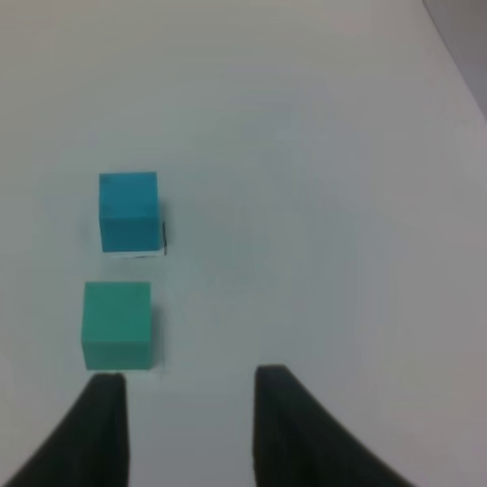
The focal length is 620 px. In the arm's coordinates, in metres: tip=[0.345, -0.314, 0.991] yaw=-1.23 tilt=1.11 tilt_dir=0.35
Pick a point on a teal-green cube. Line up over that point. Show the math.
Teal-green cube: at (117, 325)
Spot straight below the gripper: below the picture
Gap right in the picture: about -0.027 m
Gap up in the picture: about 0.145 m
Picture right, in the arm's axes = (cos(yaw), sin(yaw)) = (cos(-1.23), sin(-1.23)) = (0.334, -0.942)
Picture up, in the arm's axes = (-sin(yaw), cos(yaw)) = (0.942, 0.334)
Move = gap right * picture right + gap up * picture up = -0.027 * (0.334, -0.942) + 0.145 * (0.942, 0.334) = (0.128, 0.074) m
New position = tip + move = (0.345, -0.314) + (0.128, 0.074) = (0.473, -0.240) m
Distance to move = sqrt(0.128^2 + 0.074^2) = 0.148 m
Lined up to begin with (within 0.02 m)? 0.148 >= 0.02, so no
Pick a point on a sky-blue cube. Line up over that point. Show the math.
Sky-blue cube: at (129, 210)
Spot straight below the gripper: below the picture
Gap right in the picture: about -0.021 m
Gap up in the picture: about 0.230 m
Picture right, in the arm's axes = (cos(yaw), sin(yaw)) = (cos(-1.23), sin(-1.23)) = (0.334, -0.942)
Picture up, in the arm's axes = (-sin(yaw), cos(yaw)) = (0.942, 0.334)
Move = gap right * picture right + gap up * picture up = -0.021 * (0.334, -0.942) + 0.230 * (0.942, 0.334) = (0.210, 0.097) m
New position = tip + move = (0.345, -0.314) + (0.210, 0.097) = (0.555, -0.217) m
Distance to move = sqrt(0.210^2 + 0.097^2) = 0.231 m
Lined up to begin with (within 0.02 m)? 0.231 >= 0.02, so no
